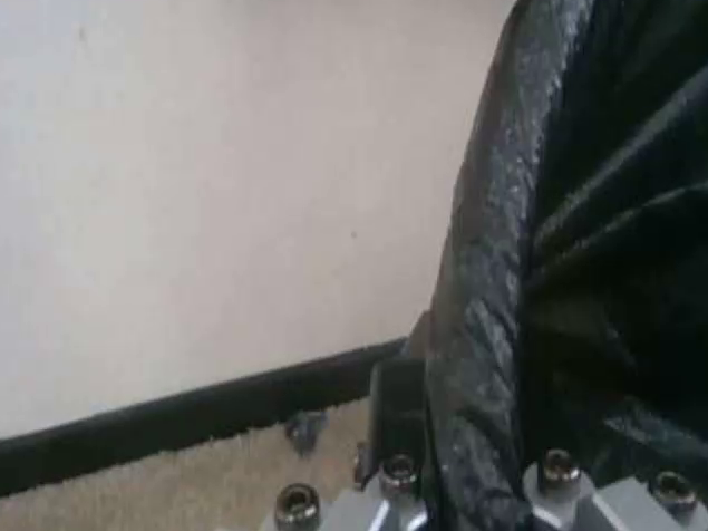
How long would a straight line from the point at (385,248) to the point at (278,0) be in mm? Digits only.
208
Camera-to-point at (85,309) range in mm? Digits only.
496
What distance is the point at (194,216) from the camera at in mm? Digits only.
479
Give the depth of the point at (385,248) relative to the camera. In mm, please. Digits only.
548
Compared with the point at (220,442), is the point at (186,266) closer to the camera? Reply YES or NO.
YES
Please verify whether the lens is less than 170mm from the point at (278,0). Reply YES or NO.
NO
